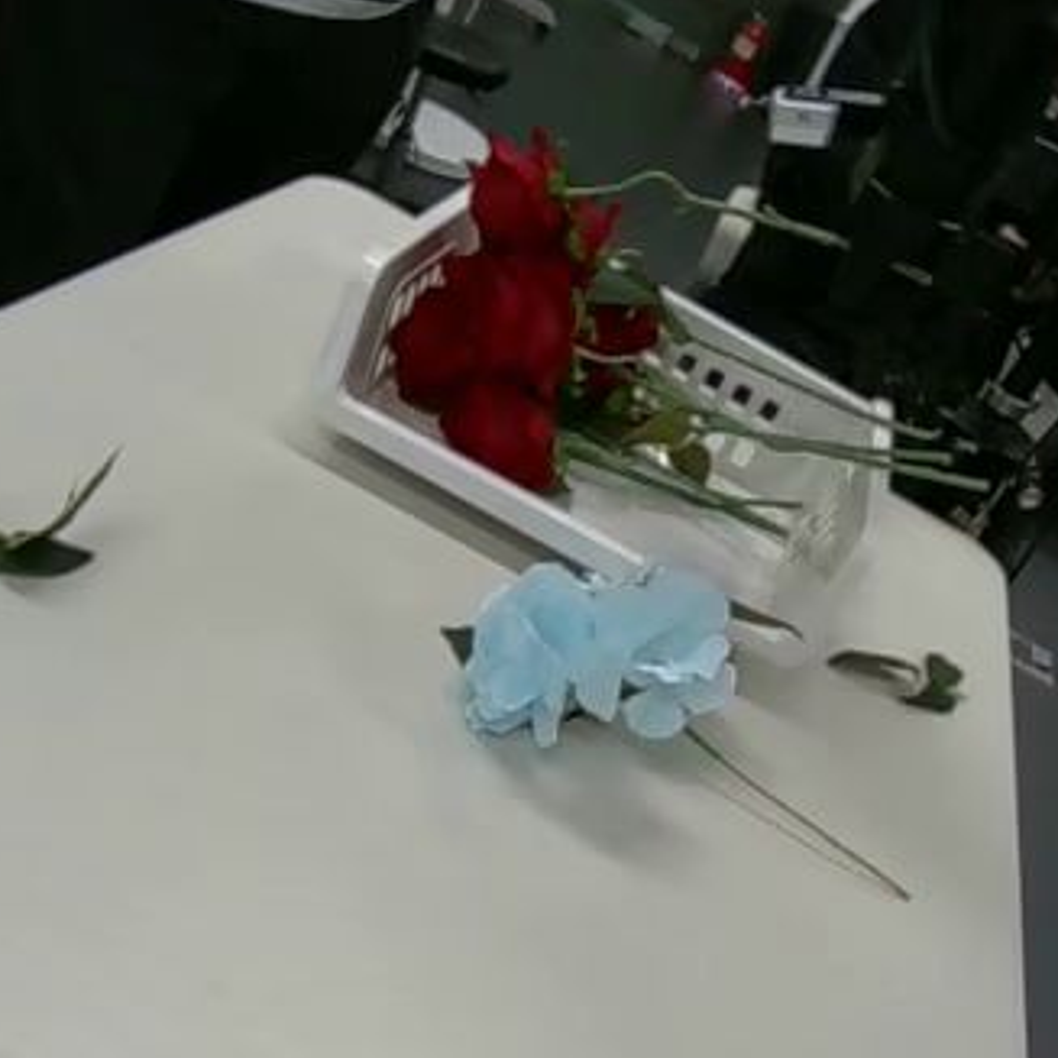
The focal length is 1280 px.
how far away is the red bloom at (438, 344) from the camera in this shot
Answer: 0.843 m.
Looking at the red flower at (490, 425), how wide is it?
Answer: 0.073 m.
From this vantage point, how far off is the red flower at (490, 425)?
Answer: 0.815 m.
